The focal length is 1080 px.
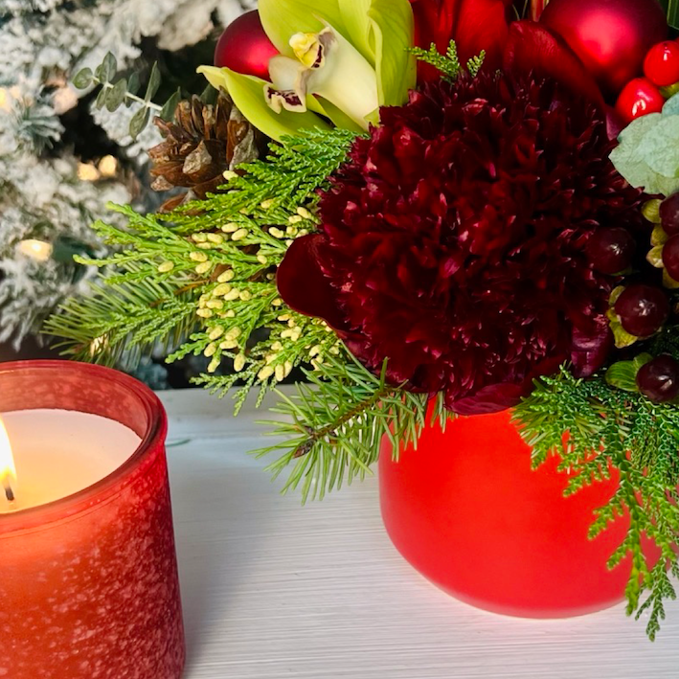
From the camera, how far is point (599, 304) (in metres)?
0.36

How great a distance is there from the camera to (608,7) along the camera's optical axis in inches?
14.3

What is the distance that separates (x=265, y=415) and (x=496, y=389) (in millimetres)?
350

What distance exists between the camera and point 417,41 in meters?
0.43

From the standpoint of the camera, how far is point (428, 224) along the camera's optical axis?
1.13 ft

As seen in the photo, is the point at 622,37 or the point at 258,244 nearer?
the point at 622,37

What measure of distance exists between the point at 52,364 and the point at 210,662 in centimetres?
15

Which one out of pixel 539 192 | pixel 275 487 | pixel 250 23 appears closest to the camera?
pixel 539 192

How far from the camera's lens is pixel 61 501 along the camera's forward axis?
40cm

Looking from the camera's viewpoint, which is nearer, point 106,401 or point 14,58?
point 106,401

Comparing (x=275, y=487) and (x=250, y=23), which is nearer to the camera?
(x=250, y=23)

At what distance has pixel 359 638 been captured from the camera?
0.51 meters

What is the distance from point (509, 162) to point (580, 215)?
3 cm

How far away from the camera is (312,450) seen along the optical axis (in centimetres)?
41

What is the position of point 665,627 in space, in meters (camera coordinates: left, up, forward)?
(-0.16, -0.14, 0.51)

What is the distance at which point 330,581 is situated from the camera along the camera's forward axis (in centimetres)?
55

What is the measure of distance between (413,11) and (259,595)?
0.29 metres

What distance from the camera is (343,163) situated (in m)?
0.41

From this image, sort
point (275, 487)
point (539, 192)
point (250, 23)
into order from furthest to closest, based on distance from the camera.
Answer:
point (275, 487) > point (250, 23) > point (539, 192)

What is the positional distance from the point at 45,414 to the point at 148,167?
0.97 ft

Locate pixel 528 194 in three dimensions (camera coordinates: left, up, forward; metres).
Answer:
(-0.06, 0.05, 0.35)

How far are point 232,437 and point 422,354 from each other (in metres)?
0.35

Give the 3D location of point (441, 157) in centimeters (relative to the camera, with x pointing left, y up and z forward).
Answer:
(-3, 6, 34)
